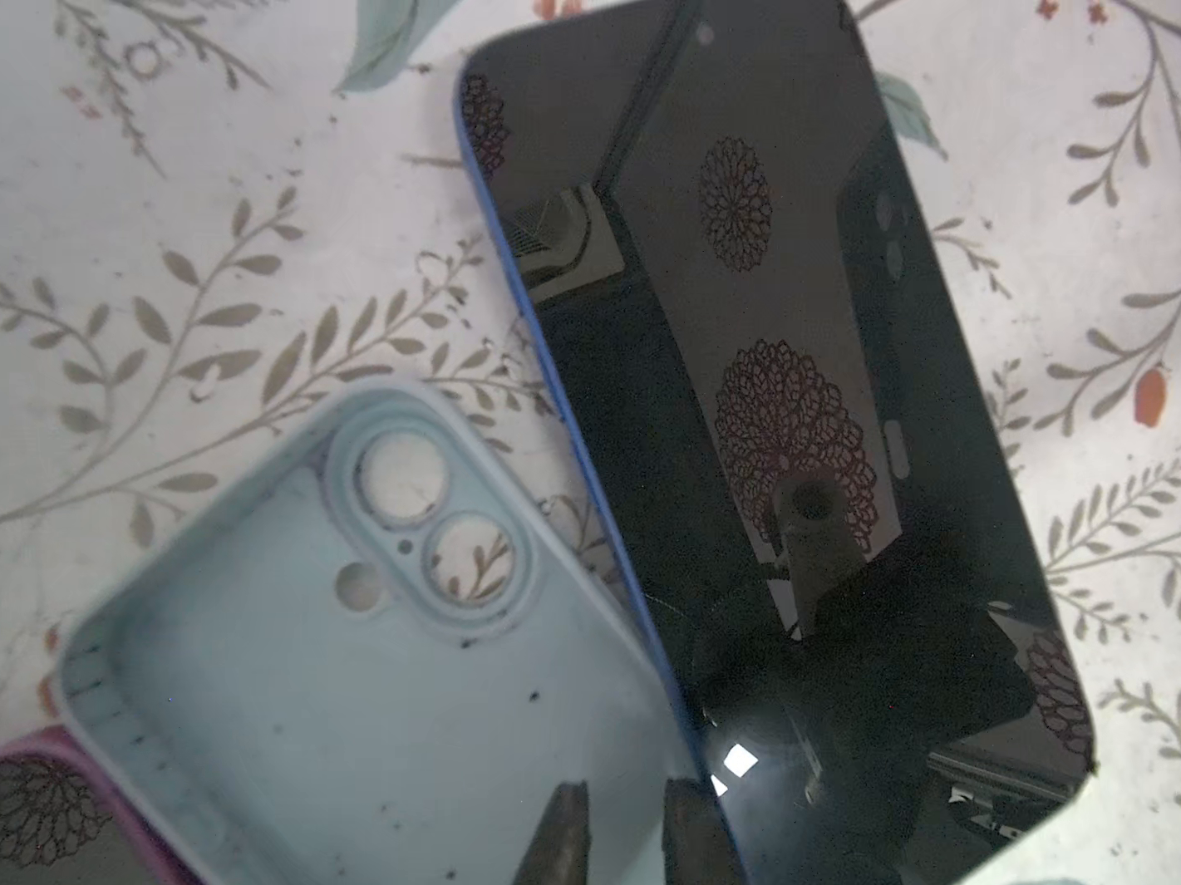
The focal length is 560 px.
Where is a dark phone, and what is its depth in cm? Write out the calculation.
Position in the image: (687, 157)
Opposite edges: (606, 522), (978, 387)
Span in pixels = sqrt((978 - 606)**2 + (522 - 387)**2) = 396 px
True span ~ 7.2 cm
Distance from the camera = focal length * true span / span in pixels = 560 * 7.2 / 396 = 10.2 cm
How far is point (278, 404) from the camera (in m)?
0.098
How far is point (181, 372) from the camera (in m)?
0.096
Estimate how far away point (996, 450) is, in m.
0.103
